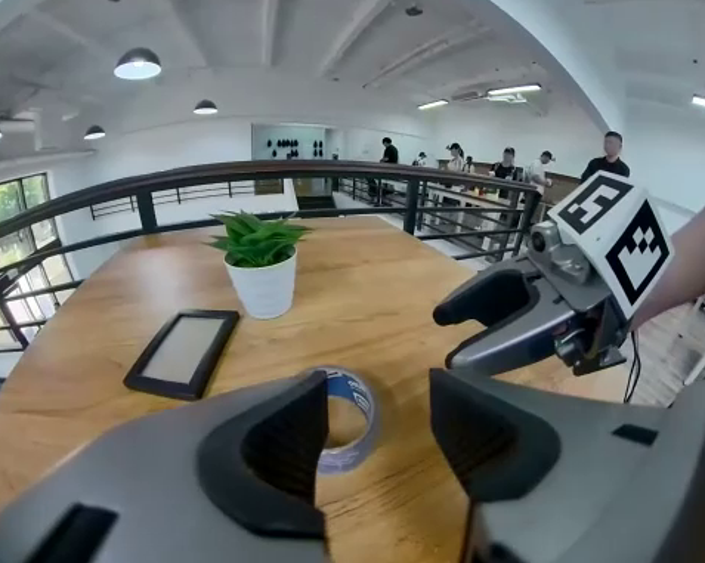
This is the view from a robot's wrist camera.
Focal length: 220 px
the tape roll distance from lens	0.7 ft
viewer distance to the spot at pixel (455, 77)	11.4 ft
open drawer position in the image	not in the image
